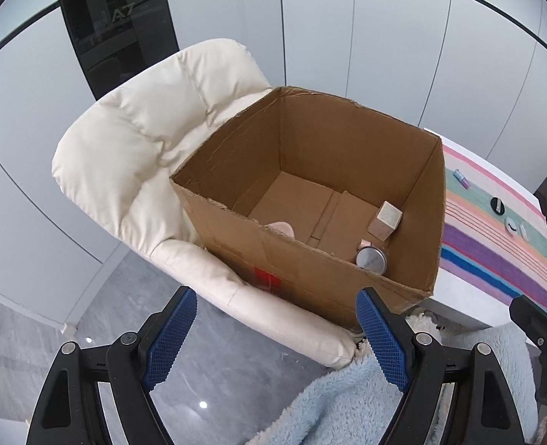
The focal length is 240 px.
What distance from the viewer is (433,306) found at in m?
0.323

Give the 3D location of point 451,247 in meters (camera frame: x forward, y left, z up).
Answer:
(0.365, -0.352, -0.047)

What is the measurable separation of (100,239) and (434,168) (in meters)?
1.058

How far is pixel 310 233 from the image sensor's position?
44.4 centimetres

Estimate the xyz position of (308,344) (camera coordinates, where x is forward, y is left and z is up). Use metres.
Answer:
(0.238, -0.039, -0.137)

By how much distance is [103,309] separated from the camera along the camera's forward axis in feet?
2.542

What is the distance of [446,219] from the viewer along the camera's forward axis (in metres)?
0.400

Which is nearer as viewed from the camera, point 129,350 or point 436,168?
point 129,350

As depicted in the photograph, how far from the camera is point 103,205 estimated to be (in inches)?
10.92

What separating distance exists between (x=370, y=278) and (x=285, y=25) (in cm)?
147.5

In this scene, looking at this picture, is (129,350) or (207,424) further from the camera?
(207,424)

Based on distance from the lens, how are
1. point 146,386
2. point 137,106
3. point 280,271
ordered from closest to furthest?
point 146,386, point 280,271, point 137,106

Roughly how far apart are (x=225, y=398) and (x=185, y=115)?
2.648 ft

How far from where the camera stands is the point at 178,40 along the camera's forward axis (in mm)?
640

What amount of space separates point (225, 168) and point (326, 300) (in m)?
0.240

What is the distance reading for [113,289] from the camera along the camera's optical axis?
827 mm

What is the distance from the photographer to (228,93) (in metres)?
0.462

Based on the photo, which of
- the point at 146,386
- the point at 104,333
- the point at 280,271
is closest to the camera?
the point at 146,386

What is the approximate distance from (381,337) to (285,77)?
1.621m

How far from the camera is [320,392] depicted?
22.5cm

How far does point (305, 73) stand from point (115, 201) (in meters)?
1.383

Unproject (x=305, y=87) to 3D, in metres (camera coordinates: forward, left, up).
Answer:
(1.334, -0.207, 0.871)
